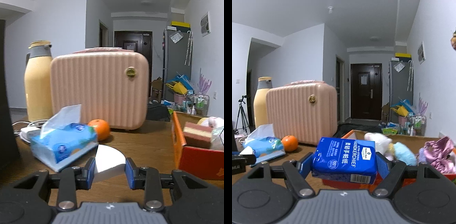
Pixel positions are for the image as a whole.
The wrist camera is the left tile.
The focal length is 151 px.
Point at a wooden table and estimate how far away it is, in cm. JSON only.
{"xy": [141, 143], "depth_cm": 40.1}
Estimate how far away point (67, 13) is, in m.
2.195
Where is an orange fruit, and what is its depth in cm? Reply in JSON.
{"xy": [99, 129], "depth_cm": 38.7}
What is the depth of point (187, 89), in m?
2.250
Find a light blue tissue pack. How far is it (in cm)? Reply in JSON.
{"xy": [63, 143], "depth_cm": 28.5}
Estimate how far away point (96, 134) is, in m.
0.361
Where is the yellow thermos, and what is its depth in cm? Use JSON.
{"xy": [36, 84], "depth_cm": 47.5}
